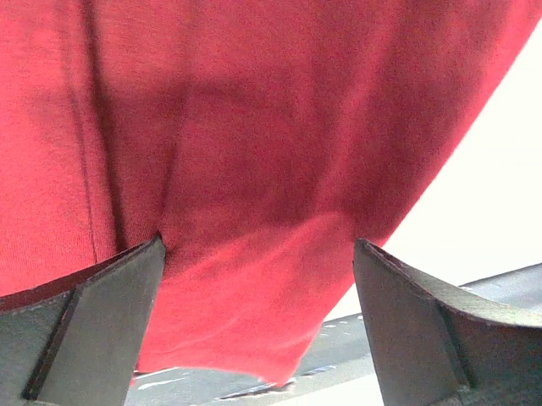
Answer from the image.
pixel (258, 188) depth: 13.1 cm
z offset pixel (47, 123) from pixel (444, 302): 2.6 cm
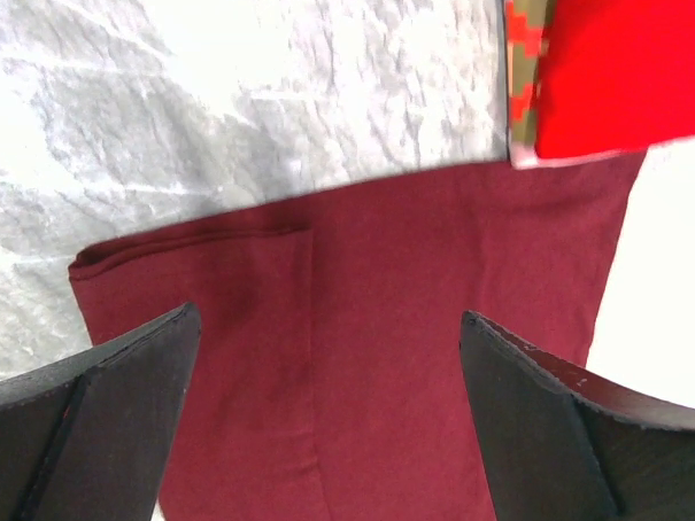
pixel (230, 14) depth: 19.8 cm
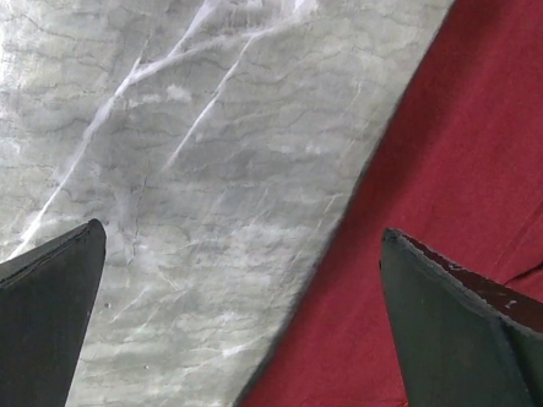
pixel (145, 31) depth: 15.2 cm
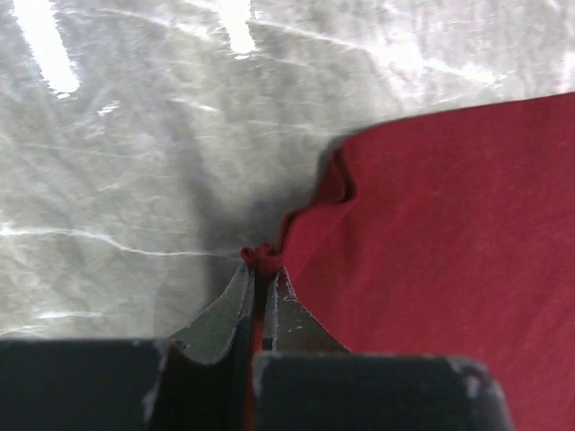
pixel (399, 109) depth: 18.2 cm
